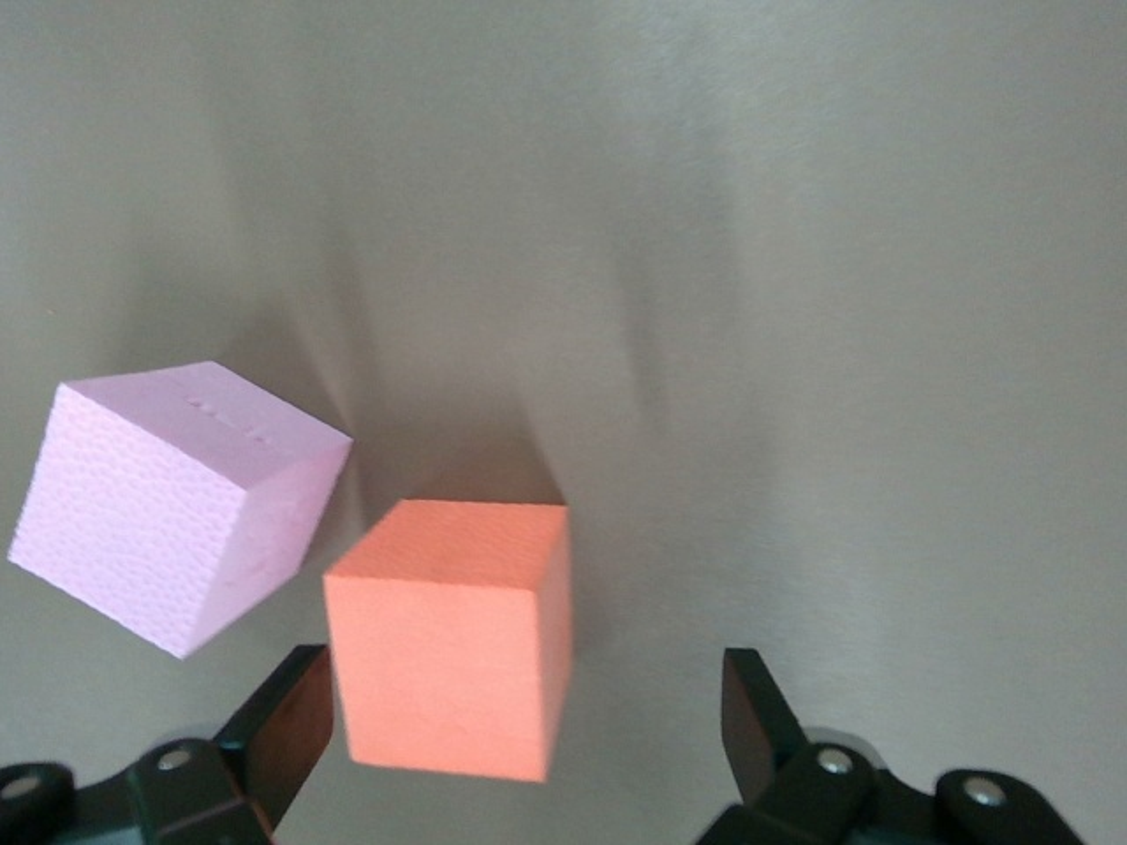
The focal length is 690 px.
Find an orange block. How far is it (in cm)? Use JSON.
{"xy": [448, 602], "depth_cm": 18.4}
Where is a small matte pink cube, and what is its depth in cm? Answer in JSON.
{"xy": [178, 497], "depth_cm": 18.5}
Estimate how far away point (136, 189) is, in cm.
23.2
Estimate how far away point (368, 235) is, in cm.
22.4
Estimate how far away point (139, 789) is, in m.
0.098
